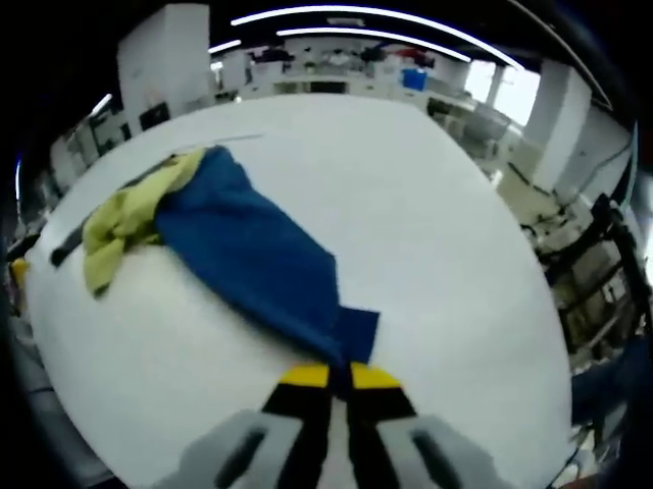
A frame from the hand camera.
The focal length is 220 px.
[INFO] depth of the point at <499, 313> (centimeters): 14.9
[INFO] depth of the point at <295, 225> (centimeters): 18.6
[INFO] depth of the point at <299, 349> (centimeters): 13.2
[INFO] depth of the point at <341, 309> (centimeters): 14.2
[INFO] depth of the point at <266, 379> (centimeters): 11.9
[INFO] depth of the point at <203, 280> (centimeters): 15.6
